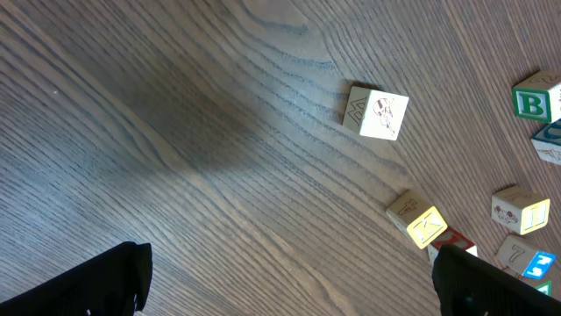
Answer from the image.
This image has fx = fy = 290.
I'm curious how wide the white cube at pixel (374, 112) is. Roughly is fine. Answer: 4 centimetres
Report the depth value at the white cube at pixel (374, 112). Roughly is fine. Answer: 19 centimetres
